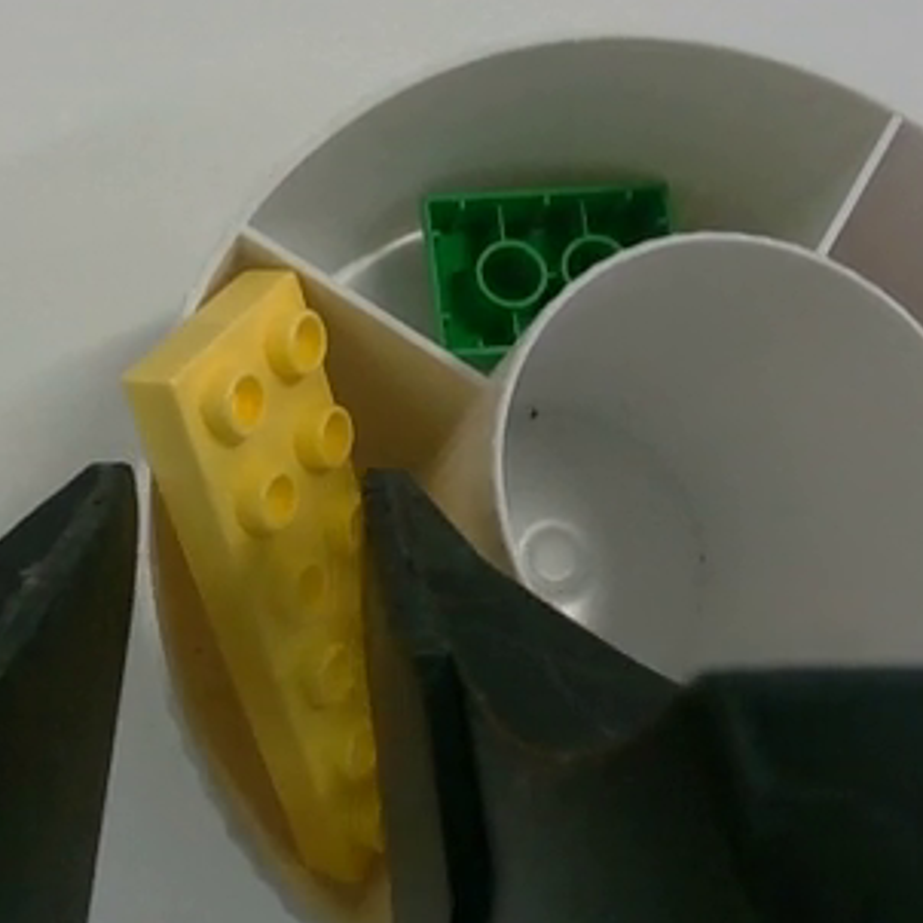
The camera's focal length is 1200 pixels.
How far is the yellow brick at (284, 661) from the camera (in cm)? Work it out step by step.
Physical size ≈ 8.1 cm
Endpoints: (218, 287), (324, 880)
Size in the image = √((324 - 218)² + (880 - 287)²) = 602 px
Depth = focal length · physical size / size in the image = 1200 · 8.1 / 602 = 16.1 cm
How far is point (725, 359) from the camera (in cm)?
18.1
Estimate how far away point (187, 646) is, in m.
0.16
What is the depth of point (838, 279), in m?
0.15
